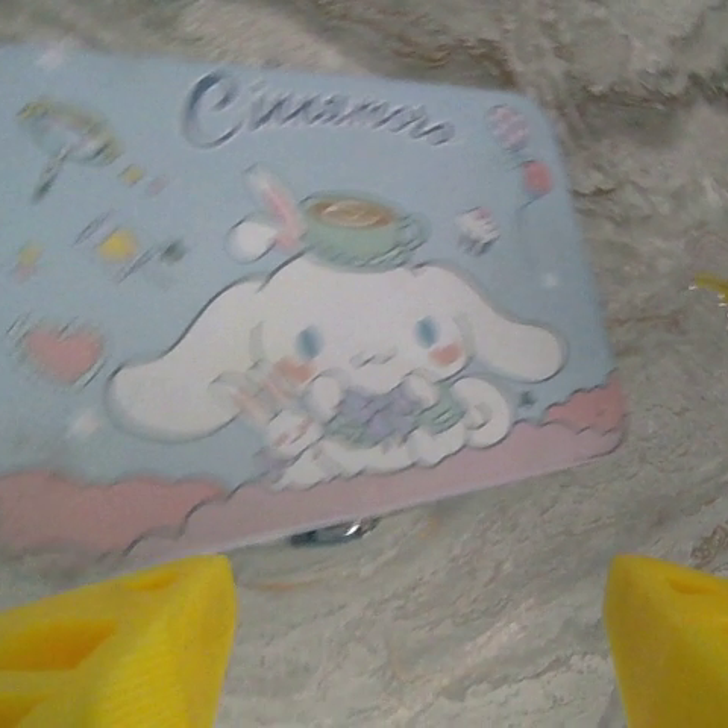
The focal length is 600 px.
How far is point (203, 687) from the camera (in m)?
0.082
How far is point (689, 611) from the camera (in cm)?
7.0
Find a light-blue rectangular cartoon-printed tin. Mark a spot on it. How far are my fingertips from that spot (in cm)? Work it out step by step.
Where the fingertips would meet: pixel (419, 588), depth ≈ 9.3 cm
Light-blue rectangular cartoon-printed tin: pixel (287, 302), depth ≈ 15.6 cm
Forward = object depth - fingertip depth = 15.6 - 9.3 = 6.3 cm
Right of the fingertips ≈ -3.4 cm
Down from the fingertips ≈ -5.1 cm
Straight-line distance = √(forward² + right² + down²) = √(6.3² + (-3.4)² + (-5.1)²) = 8.8 cm
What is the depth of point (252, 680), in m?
0.199
